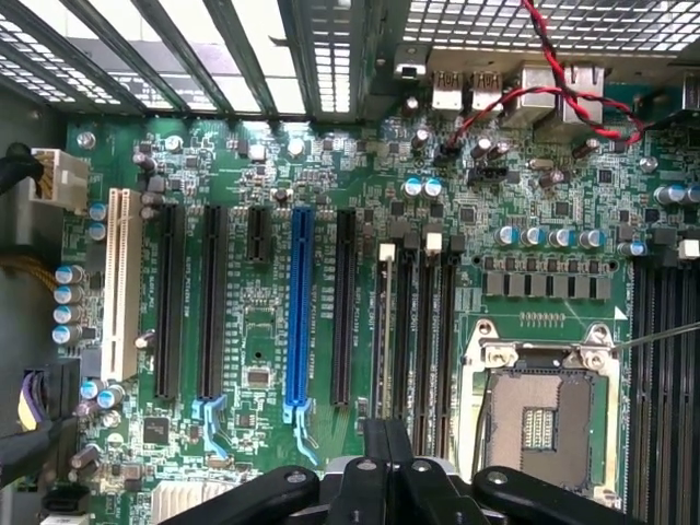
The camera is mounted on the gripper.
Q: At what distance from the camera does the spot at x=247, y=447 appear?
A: Around 0.205 m
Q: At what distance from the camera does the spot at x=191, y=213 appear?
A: Around 0.206 m
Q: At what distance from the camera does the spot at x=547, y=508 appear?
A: Around 0.082 m
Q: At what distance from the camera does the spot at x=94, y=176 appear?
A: Around 0.205 m
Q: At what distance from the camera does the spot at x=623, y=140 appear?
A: Around 0.202 m
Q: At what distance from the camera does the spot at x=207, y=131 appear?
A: Around 0.206 m
